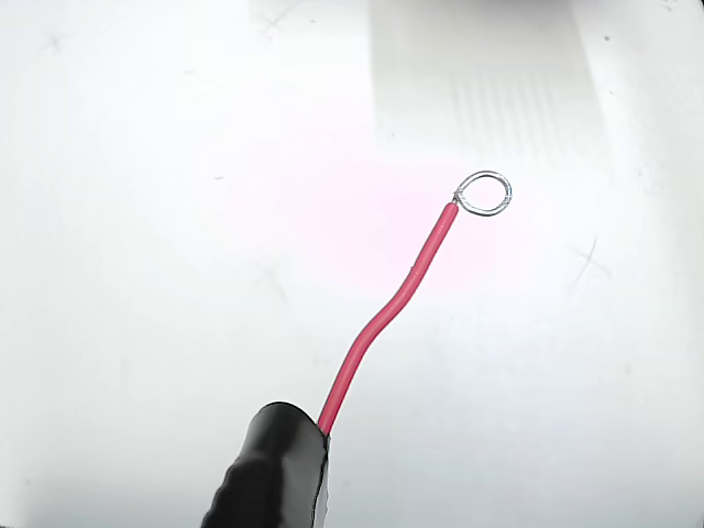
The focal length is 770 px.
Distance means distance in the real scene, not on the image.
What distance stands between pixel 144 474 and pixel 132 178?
4.49 inches

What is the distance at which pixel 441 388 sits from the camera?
0.242 m

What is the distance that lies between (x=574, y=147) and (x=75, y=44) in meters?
0.225

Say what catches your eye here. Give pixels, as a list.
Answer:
- ring terminal (485, 196)
- red wire (387, 314)

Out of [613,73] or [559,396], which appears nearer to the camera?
[559,396]

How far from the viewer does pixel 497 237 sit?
26.5 cm

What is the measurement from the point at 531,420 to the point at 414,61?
0.152 m

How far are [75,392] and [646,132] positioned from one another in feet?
0.784

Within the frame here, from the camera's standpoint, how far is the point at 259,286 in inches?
10.13

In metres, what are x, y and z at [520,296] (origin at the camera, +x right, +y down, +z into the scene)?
(0.050, 0.010, 0.255)

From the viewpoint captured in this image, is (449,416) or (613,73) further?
(613,73)

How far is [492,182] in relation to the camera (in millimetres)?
275

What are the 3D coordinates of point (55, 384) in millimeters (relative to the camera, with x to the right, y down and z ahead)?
(-111, 41, 242)

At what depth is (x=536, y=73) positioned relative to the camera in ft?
0.975

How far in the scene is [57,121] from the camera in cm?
29.1

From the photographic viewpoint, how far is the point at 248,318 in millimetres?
252

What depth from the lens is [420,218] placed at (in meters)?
0.268

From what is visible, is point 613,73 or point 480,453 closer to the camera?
point 480,453
